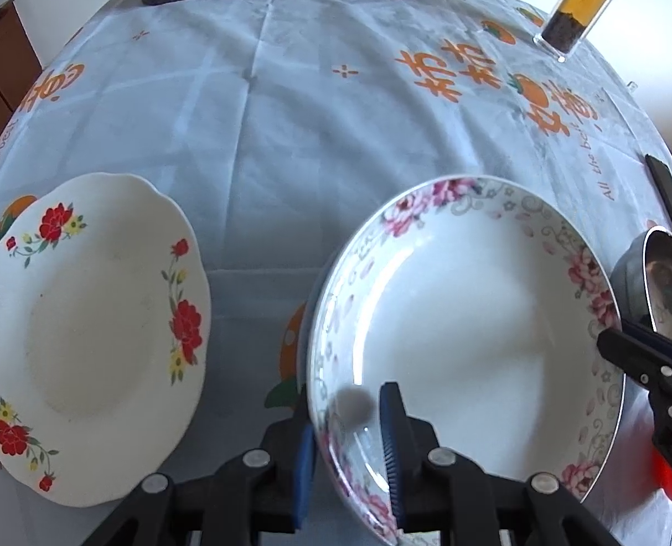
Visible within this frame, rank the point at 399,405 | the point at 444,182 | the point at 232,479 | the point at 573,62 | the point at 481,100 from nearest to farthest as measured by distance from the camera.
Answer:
the point at 232,479 → the point at 399,405 → the point at 444,182 → the point at 481,100 → the point at 573,62

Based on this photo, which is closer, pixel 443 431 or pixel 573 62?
pixel 443 431

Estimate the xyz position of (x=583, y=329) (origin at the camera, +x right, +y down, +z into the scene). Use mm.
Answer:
(139, 29, 151)

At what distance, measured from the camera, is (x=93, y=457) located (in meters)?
0.117

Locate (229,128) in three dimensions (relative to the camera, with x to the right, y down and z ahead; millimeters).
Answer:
(-74, -103, 215)

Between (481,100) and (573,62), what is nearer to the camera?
(481,100)

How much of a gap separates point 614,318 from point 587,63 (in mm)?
575

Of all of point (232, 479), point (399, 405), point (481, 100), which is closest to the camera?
point (232, 479)

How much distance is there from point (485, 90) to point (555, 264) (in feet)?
0.687

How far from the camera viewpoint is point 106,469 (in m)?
0.112

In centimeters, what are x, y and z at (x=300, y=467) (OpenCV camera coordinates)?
(-0.9, 4.8, 7.4)

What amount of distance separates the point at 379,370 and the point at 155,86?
28.3 cm

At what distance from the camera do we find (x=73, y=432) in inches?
4.95

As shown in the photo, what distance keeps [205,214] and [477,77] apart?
287 mm

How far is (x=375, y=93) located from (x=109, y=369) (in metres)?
0.263

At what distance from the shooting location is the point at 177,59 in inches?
9.61

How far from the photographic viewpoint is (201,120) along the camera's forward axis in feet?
0.707

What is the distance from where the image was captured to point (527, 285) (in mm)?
163

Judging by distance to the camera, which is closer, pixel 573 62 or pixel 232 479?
pixel 232 479

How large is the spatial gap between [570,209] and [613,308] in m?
0.126

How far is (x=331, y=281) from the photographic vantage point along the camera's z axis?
119mm

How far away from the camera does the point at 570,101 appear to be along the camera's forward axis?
30.8 centimetres

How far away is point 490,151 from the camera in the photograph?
0.237m
